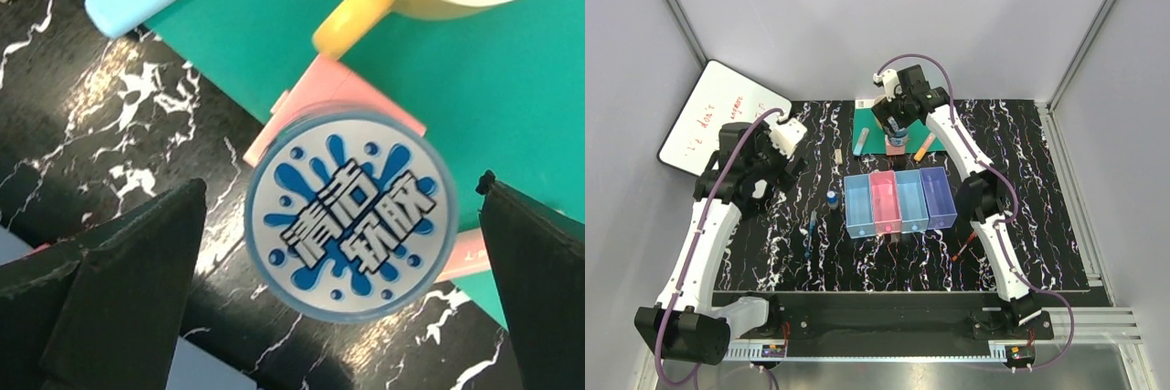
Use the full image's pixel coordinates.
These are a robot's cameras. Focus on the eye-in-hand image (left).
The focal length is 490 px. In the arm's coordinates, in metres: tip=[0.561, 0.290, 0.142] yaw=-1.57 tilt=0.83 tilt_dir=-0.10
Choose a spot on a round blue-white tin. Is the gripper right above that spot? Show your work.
Round blue-white tin: at (351, 212)
Spot straight below the gripper: (338, 189)
Offset right in the picture ≈ 0.003 m
Offset up in the picture ≈ -0.005 m
Picture right, in the arm's axes = (cos(yaw), sin(yaw)) = (cos(-1.57), sin(-1.57)) = (0.001, -1.000)
Picture up, in the arm's axes = (-sin(yaw), cos(yaw)) = (1.000, 0.001)
Move = offset right × picture right + offset up × picture up = 0.003 × (0.001, -1.000) + (-0.005) × (1.000, 0.001) = (-0.005, -0.003) m
Goal = tip + move = (0.561, 0.290) + (-0.005, -0.003) = (0.556, 0.287) m
Distance to move = √((-0.005)² + (-0.003)²) = 0.006 m
Lined up (within 0.02 m)? 0.006 < 0.02, so yes
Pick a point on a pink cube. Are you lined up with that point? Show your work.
Pink cube: at (317, 89)
Spot straight below the gripper: (338, 189)
Offset right in the picture ≈ -0.004 m
Offset up in the picture ≈ 0.033 m
Picture right, in the arm's axes = (cos(yaw), sin(yaw)) = (cos(-1.57), sin(-1.57)) = (0.001, -1.000)
Picture up, in the arm's axes = (-sin(yaw), cos(yaw)) = (1.000, 0.001)
Move = offset right × picture right + offset up × picture up = -0.004 × (0.001, -1.000) + 0.033 × (1.000, 0.001) = (0.033, 0.004) m
Goal = tip + move = (0.561, 0.290) + (0.033, 0.004) = (0.594, 0.294) m
Distance to move = √(0.033² + 0.004²) = 0.033 m
Lined up (within 0.02 m)? 0.033 ≥ 0.02, so no
